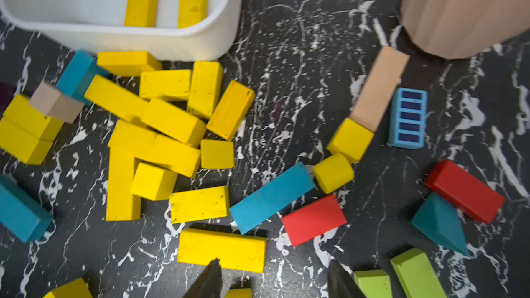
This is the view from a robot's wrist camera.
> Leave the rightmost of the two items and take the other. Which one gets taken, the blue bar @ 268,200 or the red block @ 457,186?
the blue bar
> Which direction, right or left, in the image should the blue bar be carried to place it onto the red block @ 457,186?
right
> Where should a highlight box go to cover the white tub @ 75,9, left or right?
left
